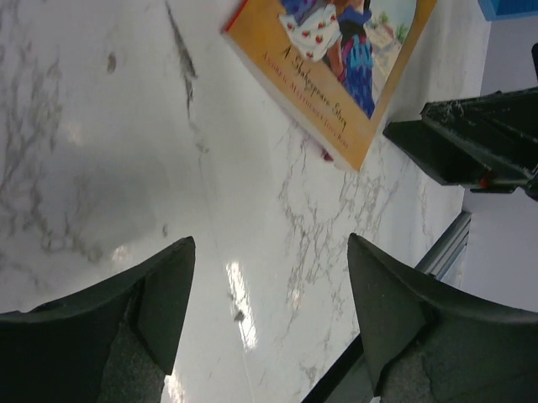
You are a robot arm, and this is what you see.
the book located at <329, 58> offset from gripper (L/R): Right: 0.037 m.
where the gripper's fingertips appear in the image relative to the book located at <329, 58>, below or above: Below.
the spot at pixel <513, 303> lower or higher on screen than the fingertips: Lower.
